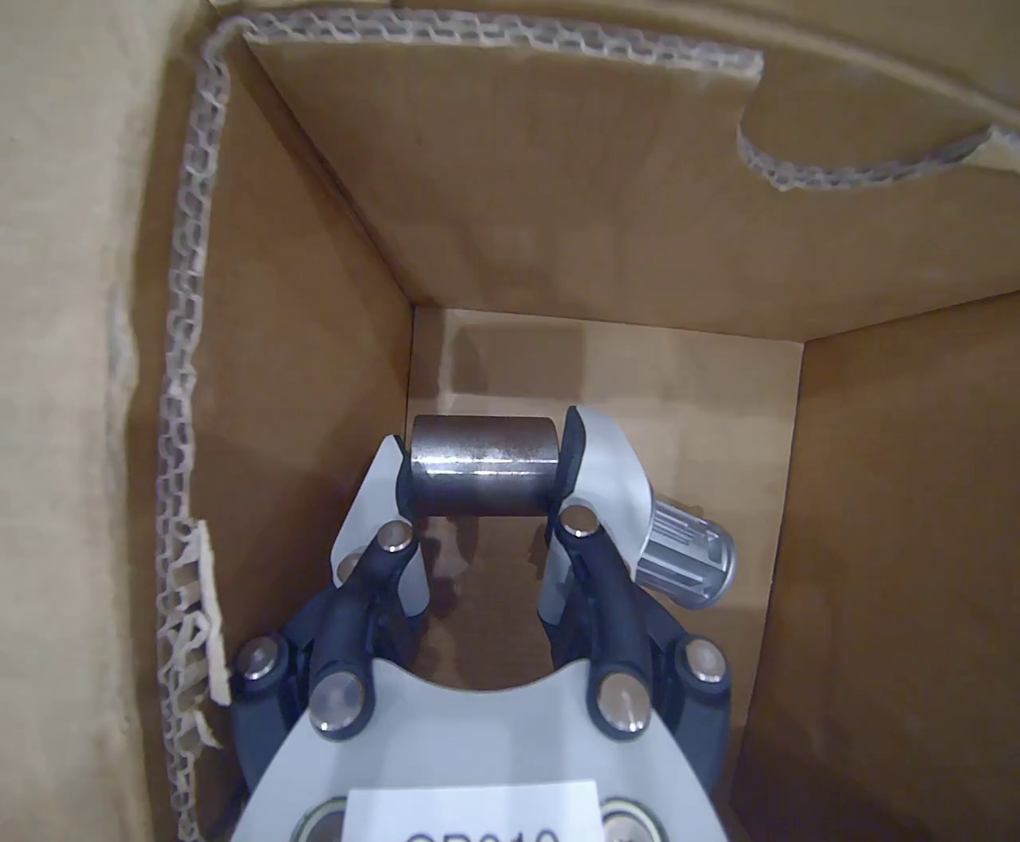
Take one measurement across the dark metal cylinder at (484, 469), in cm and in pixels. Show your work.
Physical size ≈ 3.1 cm
Edge pixels: (484, 416), (484, 515)
Size in pixels = 515 - 416 = 99 px
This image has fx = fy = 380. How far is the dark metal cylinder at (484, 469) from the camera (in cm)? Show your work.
Distance = focal length * physical size / size in pixels = 380 * 3.1 / 99 = 11.9 cm
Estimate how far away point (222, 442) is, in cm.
7.3
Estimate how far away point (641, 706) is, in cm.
5.2
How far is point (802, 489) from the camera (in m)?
0.205
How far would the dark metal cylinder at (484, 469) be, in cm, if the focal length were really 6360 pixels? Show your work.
Distance = focal length * physical size / size in pixels = 6360 * 3.1 / 99 = 199.2 cm
